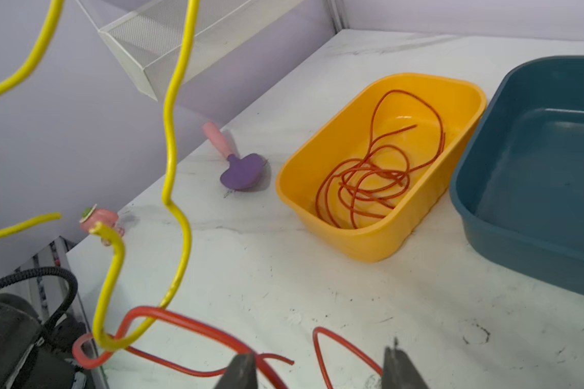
In a left-right mirrored copy of this photo, which side shows the yellow oval plastic tub near (456,98), right or left?
Answer: Left
If you swept your gaze across the photo from one side edge to the other, which edge, right or left, should you start from to reach the yellow oval plastic tub near (456,98) as early as possible?
Answer: Right
